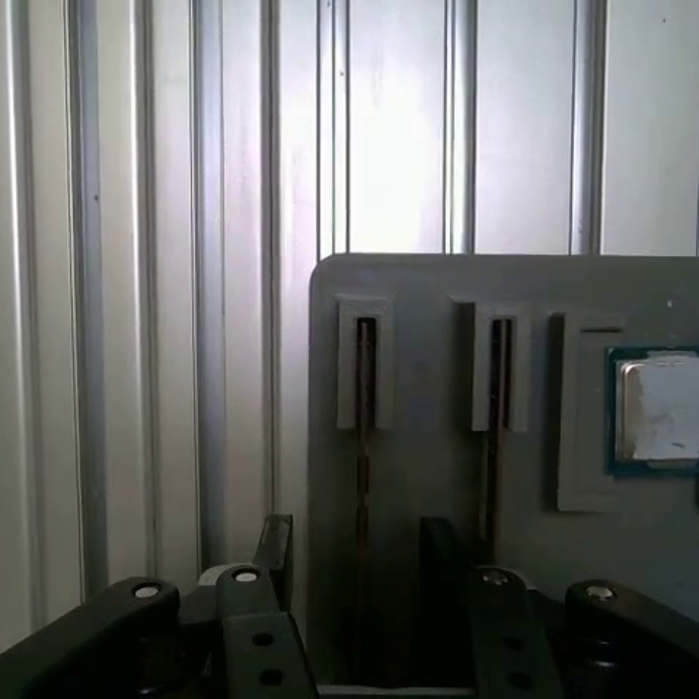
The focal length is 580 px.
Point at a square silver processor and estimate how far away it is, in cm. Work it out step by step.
Location: (673, 393)
Edge pixels: (672, 462), (674, 353)
Span in the image = √((674 - 672)² + (462 - 353)²) = 109 px
Physical span ≈ 3.1 cm
Distance = focal length · physical span / span in the image = 580 · 3.1 / 109 = 16.5 cm
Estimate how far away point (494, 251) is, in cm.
17.7
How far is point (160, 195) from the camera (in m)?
0.18
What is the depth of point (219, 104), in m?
0.18
